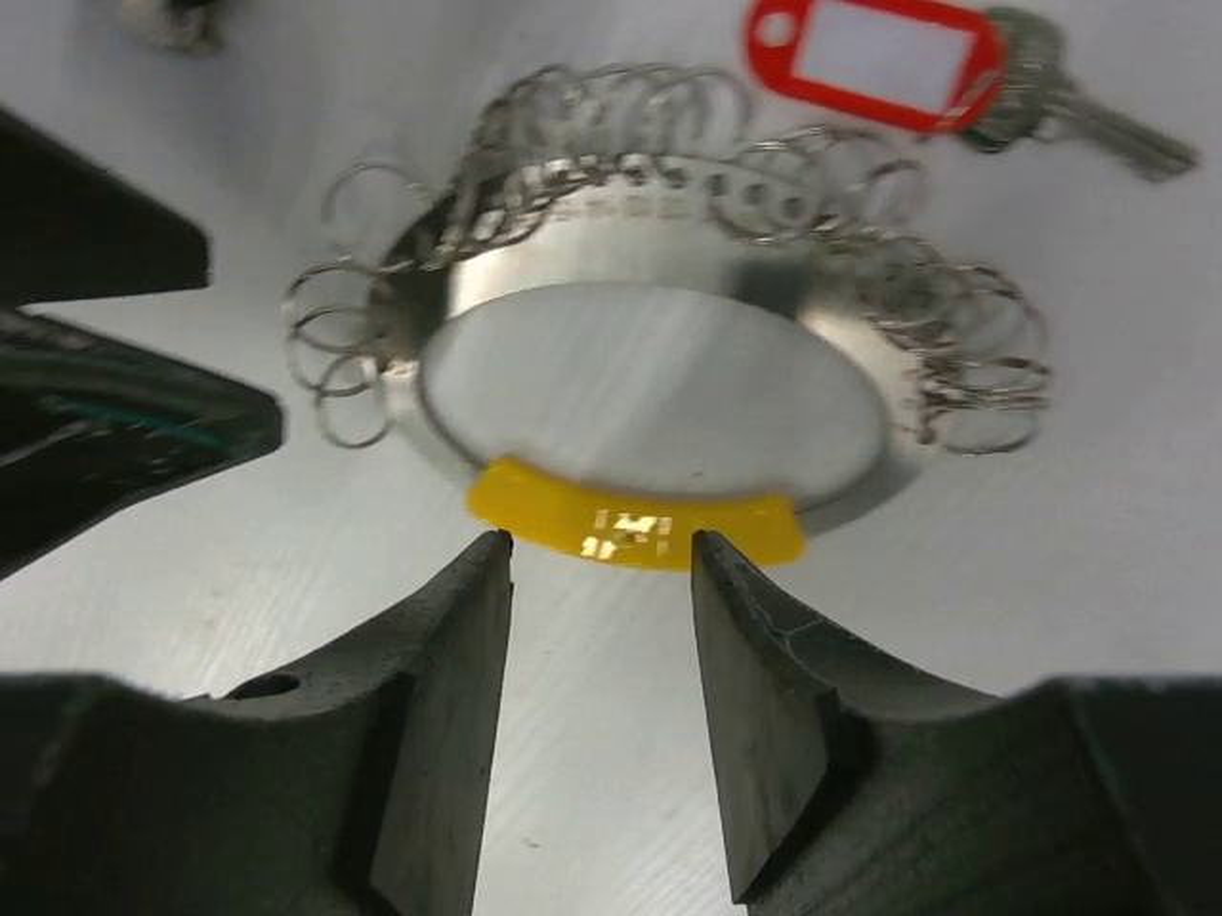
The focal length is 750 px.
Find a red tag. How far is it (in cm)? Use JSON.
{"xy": [913, 65], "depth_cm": 14.3}
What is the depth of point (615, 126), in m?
0.152
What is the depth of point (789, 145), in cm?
15.0
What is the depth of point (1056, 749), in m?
0.035
